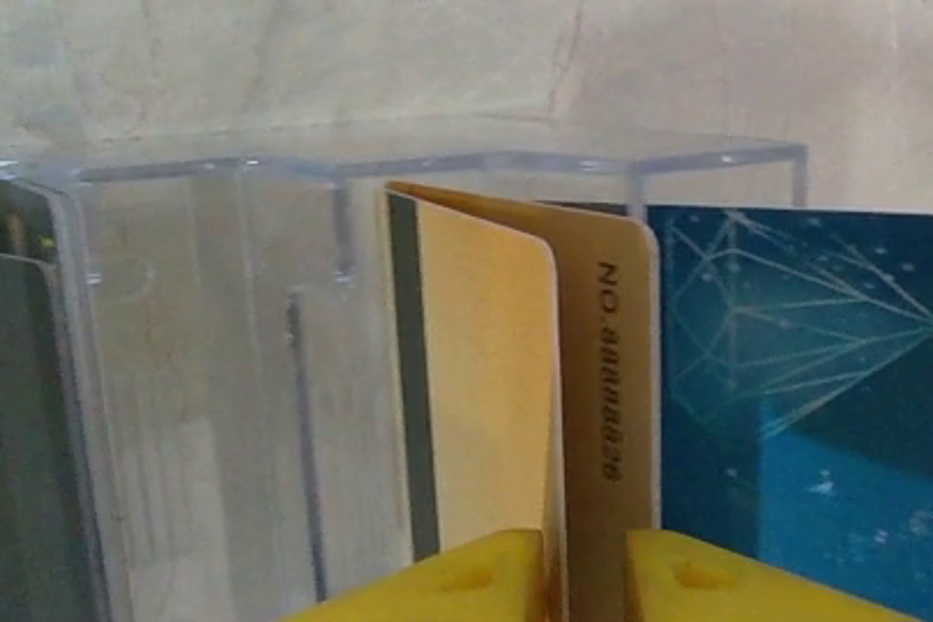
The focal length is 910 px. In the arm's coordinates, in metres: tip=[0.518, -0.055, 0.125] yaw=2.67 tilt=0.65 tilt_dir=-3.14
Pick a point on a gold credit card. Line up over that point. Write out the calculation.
Gold credit card: at (602, 374)
Spot straight below the gripper: (563, 563)
Gap right in the image: about 0.004 m
Gap up in the image: about 0.020 m
Image right, in the arm's axes = (cos(yaw), sin(yaw)) = (cos(2.67), sin(2.67)) = (-0.891, 0.454)
Image up, in the arm's axes = (-sin(yaw), cos(yaw)) = (-0.454, -0.891)
Move = gap right * image right + gap up * image up = 0.004 * (-0.891, 0.454) + 0.020 * (-0.454, -0.891) = (-0.013, -0.016) m
Target = tip + move = (0.518, -0.055) + (-0.013, -0.016) = (0.505, -0.071) m
Length of the move = sqrt((-0.013)^2 + (-0.016)^2) = 0.021 m
Already lined up (within 0.02 m)? 0.021 >= 0.02, so no
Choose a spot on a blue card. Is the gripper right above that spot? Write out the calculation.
Blue card: at (832, 374)
Spot straight below the gripper: (563, 563)
Gap right in the image: about 0.029 m
Gap up in the image: about 0.018 m
Image right, in the arm's axes = (cos(yaw), sin(yaw)) = (cos(2.67), sin(2.67)) = (-0.891, 0.454)
Image up, in the arm's axes = (-sin(yaw), cos(yaw)) = (-0.454, -0.891)
Move = gap right * image right + gap up * image up = 0.029 * (-0.891, 0.454) + 0.018 * (-0.454, -0.891) = (-0.034, -0.003) m
Target = tip + move = (0.518, -0.055) + (-0.034, -0.003) = (0.484, -0.058) m
Length of the move = sqrt((-0.034)^2 + (-0.003)^2) = 0.034 m
Lined up (within 0.02 m)? 0.034 >= 0.02, so no
